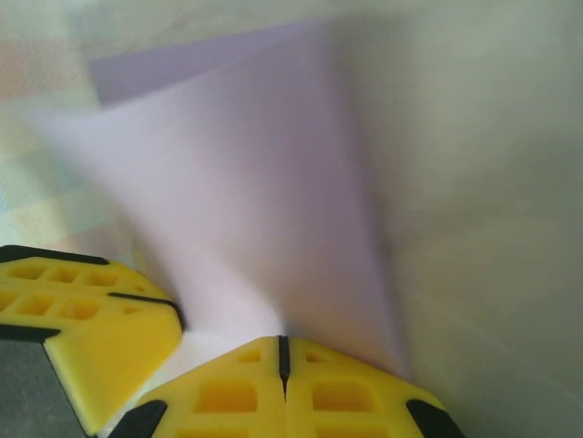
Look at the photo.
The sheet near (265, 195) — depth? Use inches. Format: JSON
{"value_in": 3.1}

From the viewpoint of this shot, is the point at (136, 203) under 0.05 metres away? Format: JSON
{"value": false}

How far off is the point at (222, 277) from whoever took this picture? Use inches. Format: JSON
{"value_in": 4.0}

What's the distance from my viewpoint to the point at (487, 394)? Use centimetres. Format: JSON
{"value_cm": 6.2}

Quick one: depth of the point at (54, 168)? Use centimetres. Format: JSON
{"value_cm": 15.9}

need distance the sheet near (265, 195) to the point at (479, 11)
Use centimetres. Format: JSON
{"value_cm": 4.8}

